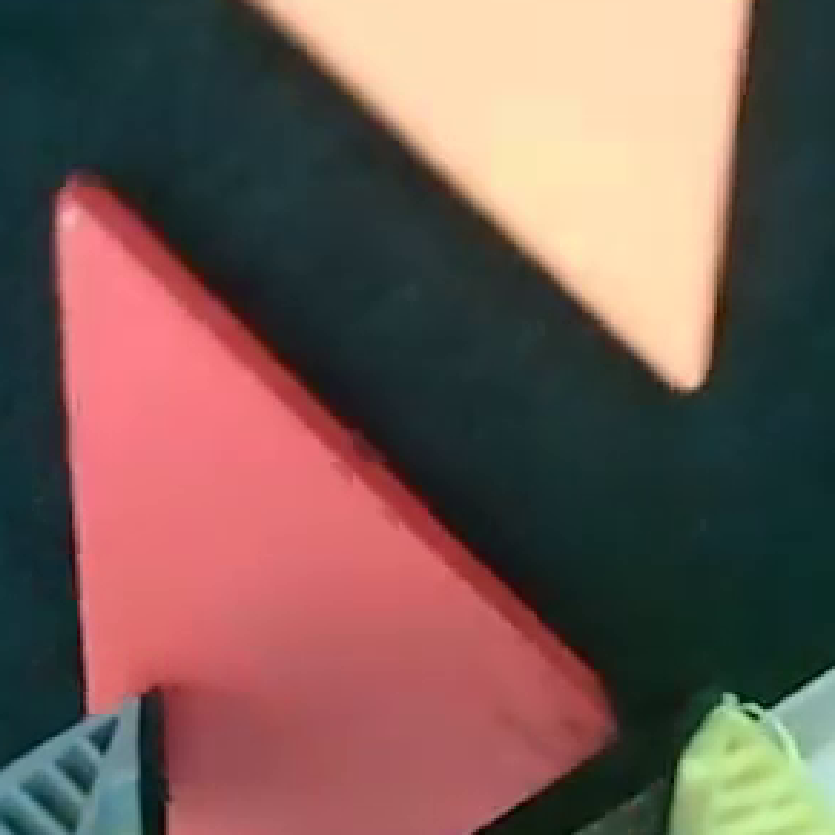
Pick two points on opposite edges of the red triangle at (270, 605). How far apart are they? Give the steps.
Physical size ≈ 3.9 cm
Edge pixels: (80, 619), (507, 589)
Size in pixels = √((507 - 80)² + (619 - 589)²) = 428 px
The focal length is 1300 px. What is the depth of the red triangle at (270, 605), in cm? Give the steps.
Distance from the camera = focal length × physical size / size in pixels = 1300 × 3.9 / 428 = 11.8 cm
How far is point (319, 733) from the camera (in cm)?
12.1
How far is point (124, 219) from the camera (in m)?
0.103
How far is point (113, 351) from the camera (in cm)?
10.6
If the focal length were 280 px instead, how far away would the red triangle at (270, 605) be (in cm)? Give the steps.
Distance from the camera = focal length × physical size / size in pixels = 280 × 3.9 / 428 = 2.6 cm
